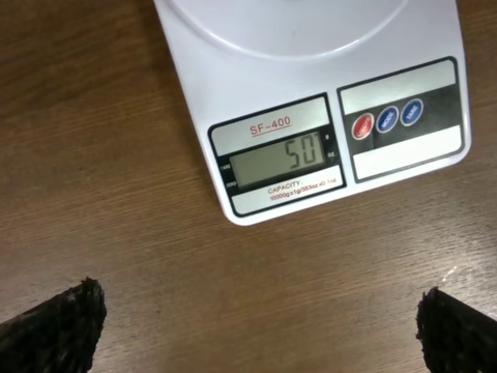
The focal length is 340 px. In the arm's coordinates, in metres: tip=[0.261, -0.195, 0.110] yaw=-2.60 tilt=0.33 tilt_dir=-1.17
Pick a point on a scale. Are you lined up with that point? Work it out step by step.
Scale: at (323, 81)
Going straight down, the gripper lands at: (257, 220)
Gap right in the picture ~ 0.036 m
Gap up in the picture ~ 0.079 m
Picture right, in the arm's axes = (cos(yaw), sin(yaw)) = (cos(-2.60), sin(-2.60)) = (-0.857, -0.516)
Picture up, in the arm's axes = (-sin(yaw), cos(yaw)) = (0.516, -0.857)
Move = gap right * picture right + gap up * picture up = 0.036 * (-0.857, -0.516) + 0.079 * (0.516, -0.857) = (0.010, -0.086) m
Goal = tip + move = (0.261, -0.195) + (0.010, -0.086) = (0.271, -0.281) m
Length of the move = sqrt(0.010**2 + (-0.086)**2) = 0.087 m
Lined up (within 0.02 m)? 0.087 >= 0.02, so no
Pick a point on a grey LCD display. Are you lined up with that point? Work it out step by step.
Grey LCD display: at (293, 154)
Going straight down, the gripper lands at: (257, 220)
Gap right in the picture ~ 0.020 m
Gap up in the picture ~ 0.039 m
Picture right, in the arm's axes = (cos(yaw), sin(yaw)) = (cos(-2.60), sin(-2.60)) = (-0.857, -0.516)
Picture up, in the arm's axes = (-sin(yaw), cos(yaw)) = (0.516, -0.857)
Move = gap right * picture right + gap up * picture up = 0.020 * (-0.857, -0.516) + 0.039 * (0.516, -0.857) = (0.003, -0.044) m
Goal = tip + move = (0.261, -0.195) + (0.003, -0.044) = (0.264, -0.239) m
Length of the move = sqrt(0.003**2 + (-0.044)**2) = 0.044 m
Lined up (within 0.02 m)? 0.044 >= 0.02, so no
